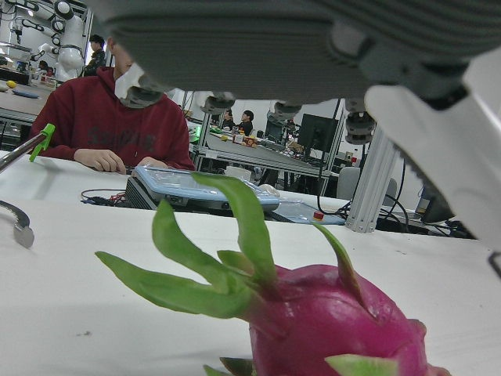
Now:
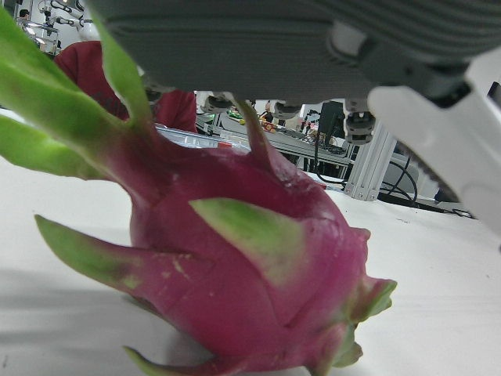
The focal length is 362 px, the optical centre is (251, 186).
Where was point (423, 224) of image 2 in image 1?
[418, 253]
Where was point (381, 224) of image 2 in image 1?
[384, 259]
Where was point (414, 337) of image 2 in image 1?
out of view
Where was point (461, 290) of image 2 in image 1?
[464, 325]
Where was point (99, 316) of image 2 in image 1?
out of view
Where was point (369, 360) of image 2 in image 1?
out of view
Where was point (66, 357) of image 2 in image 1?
out of view
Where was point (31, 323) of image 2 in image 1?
out of view
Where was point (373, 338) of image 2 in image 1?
out of view
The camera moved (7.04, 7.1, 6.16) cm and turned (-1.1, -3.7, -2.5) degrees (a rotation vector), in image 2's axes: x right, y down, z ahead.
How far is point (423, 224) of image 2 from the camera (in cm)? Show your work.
Same point in image 1: (418, 253)
Lens distortion: small
Without the rotation = (418, 253) rotated by (1.1, 3.7, 2.5) degrees = (444, 256)
Shift in y = 256 - 224 = 32 px
Pixels from centre = 256 - 186 = 70 px
Depth = (focal length * move down - pixels from centre * move ahead) / shift = (362 * 7.1 - 70 * 6.16) / 32 = (2570.2 - 431.2) / 32 = 2139 / 32 = 66.8 cm
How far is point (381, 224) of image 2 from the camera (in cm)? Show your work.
Same point in image 1: (384, 259)
Lens distortion: small
Without the rotation = (384, 259) rotated by (1.1, 3.7, 2.5) degrees = (407, 260)
Shift in y = 260 - 224 = 36 px
Pixels from centre = 260 - 186 = 74 px
Depth = (focal length * move down - pixels from centre * move ahead) / shift = (362 * 7.1 - 74 * 6.16) / 36 = (2570.2 - 455.84) / 36 = 2114.36 / 36 = 58.7 cm
